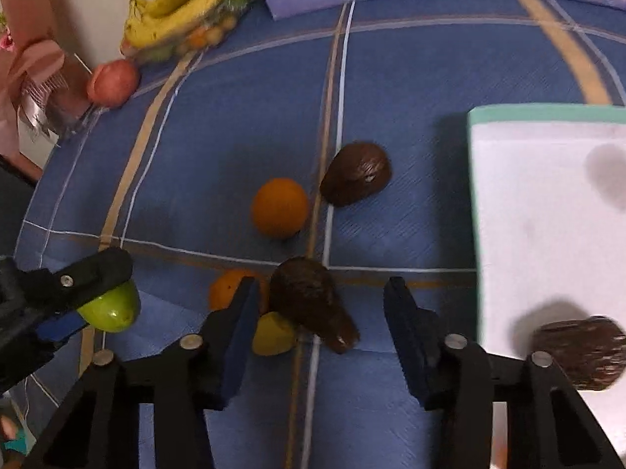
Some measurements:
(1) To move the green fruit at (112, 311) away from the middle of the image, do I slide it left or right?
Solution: left
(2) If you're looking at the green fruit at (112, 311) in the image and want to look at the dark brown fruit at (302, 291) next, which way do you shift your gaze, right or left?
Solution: right
